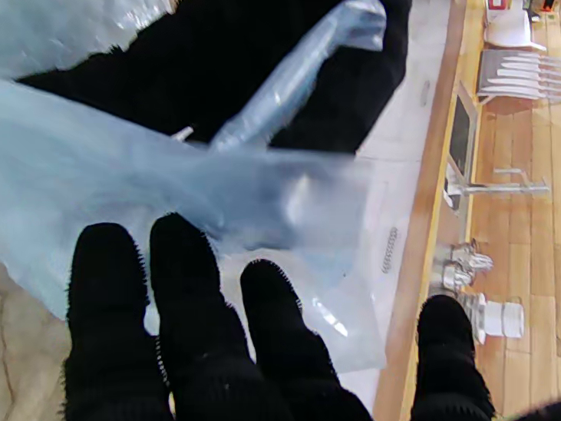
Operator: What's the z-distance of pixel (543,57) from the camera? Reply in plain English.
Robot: I'd say 0.758m.
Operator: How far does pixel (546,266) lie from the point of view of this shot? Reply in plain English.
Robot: About 0.513m.
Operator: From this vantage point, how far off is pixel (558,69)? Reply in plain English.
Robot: Estimated at 0.724m.
